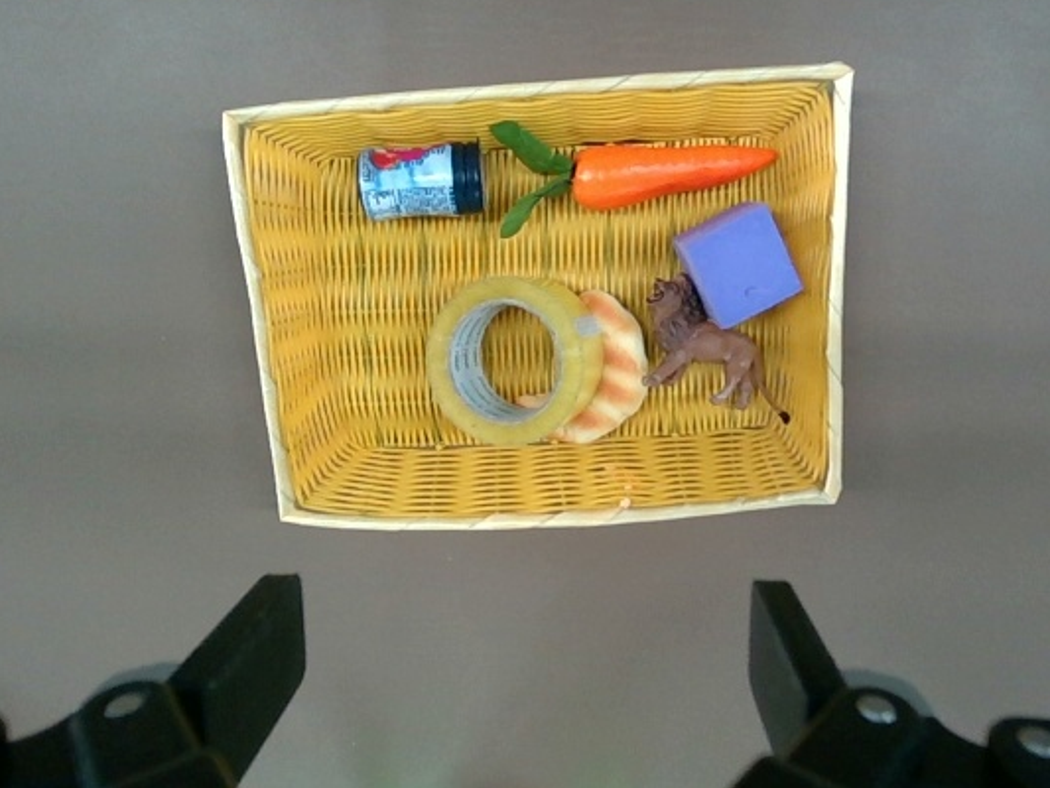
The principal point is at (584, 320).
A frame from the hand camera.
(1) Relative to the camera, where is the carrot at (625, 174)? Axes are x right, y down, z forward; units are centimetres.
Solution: (2.7, -9.6, 50.4)
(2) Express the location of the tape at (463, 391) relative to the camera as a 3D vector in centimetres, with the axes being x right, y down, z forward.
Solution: (-8.1, 4.8, 51.6)
